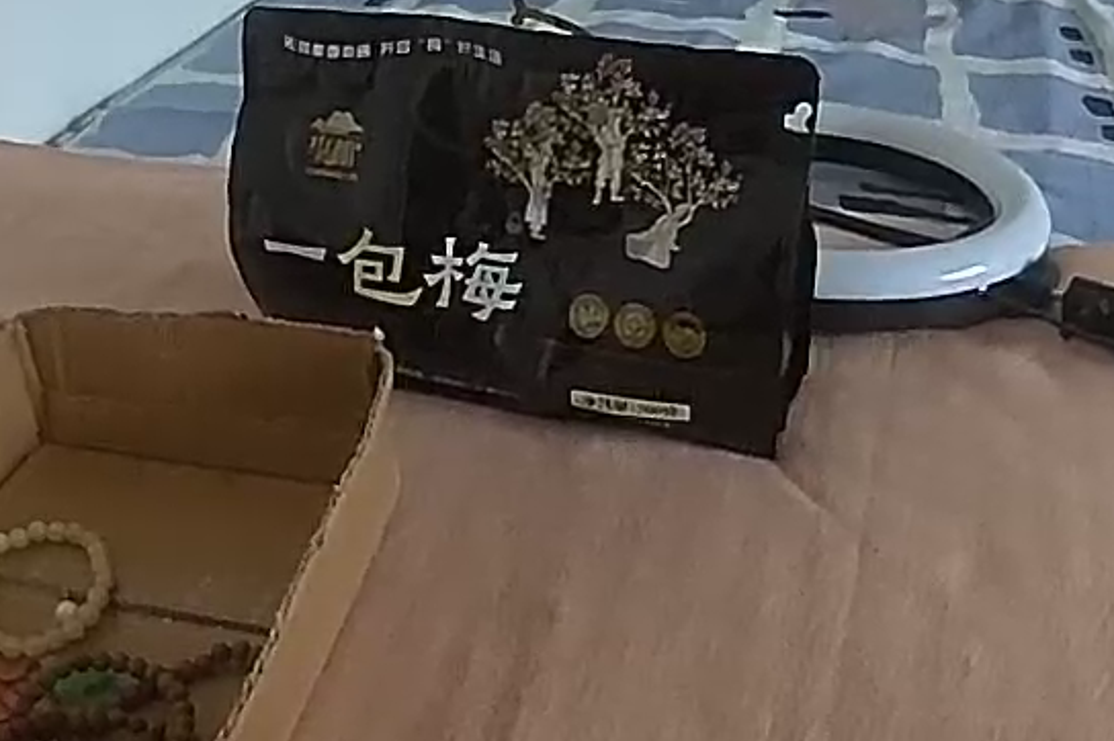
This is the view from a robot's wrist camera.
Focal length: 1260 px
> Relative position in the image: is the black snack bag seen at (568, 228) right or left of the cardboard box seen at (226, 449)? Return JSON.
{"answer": "right"}
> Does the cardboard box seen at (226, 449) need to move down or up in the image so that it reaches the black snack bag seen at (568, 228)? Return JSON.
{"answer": "up"}
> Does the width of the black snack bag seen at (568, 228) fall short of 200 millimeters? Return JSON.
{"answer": true}
